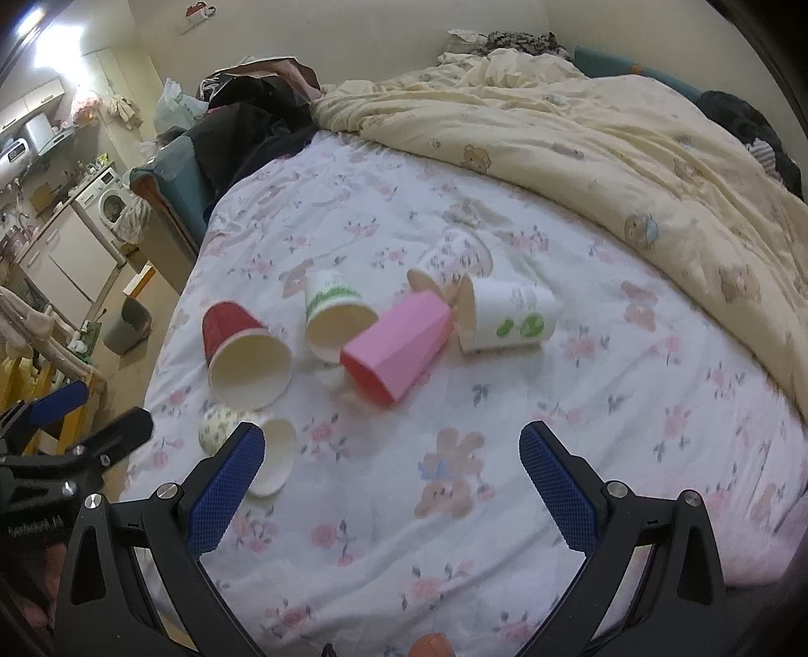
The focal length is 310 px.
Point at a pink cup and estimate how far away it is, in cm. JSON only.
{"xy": [385, 359], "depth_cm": 23.7}
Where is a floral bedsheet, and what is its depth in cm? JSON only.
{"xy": [408, 523], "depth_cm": 20.7}
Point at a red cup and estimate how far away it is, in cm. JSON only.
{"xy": [248, 361], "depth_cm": 27.0}
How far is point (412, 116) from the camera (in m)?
0.515
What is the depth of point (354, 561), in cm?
19.3
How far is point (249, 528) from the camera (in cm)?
21.5
